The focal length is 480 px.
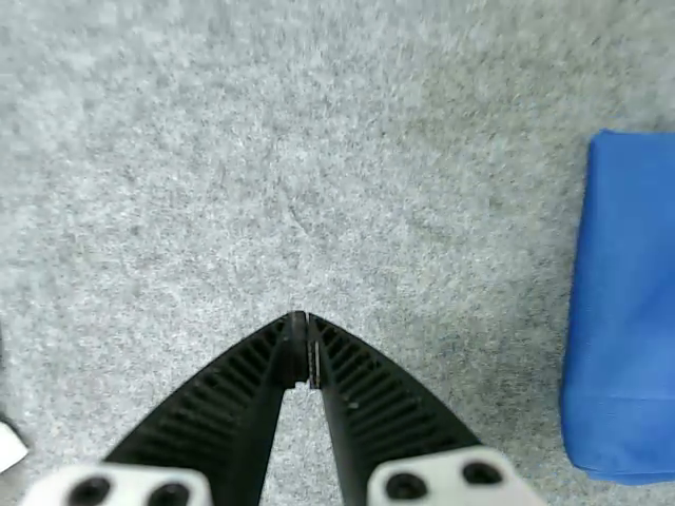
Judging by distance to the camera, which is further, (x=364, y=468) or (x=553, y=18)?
(x=553, y=18)

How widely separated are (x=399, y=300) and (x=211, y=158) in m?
0.10

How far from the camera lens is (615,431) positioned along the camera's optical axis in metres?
0.21

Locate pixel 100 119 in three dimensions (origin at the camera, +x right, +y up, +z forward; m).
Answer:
(-0.086, 0.048, 0.185)

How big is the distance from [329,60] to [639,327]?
16.5 cm

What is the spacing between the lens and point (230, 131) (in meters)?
0.19

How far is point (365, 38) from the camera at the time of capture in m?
0.18

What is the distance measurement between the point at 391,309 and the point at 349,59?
0.344 feet

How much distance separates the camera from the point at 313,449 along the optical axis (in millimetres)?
232

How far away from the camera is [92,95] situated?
18.2 centimetres

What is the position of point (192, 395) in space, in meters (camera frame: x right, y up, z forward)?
(-0.026, -0.030, 0.095)

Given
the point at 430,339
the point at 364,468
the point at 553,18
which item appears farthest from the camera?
the point at 430,339

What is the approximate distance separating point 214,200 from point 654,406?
0.20m

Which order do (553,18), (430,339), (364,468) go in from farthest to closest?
(430,339) → (553,18) → (364,468)

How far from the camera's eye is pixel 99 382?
0.22 m

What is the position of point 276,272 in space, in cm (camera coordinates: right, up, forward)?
(-2.1, -1.2, 20.6)

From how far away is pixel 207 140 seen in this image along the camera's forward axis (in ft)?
0.62

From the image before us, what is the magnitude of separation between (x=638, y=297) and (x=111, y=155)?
0.22 meters

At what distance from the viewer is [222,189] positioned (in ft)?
0.64

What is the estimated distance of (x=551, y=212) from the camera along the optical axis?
0.20 meters

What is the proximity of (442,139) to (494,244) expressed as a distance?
5.0cm

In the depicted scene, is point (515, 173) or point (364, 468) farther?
point (515, 173)

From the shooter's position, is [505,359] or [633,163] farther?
[505,359]
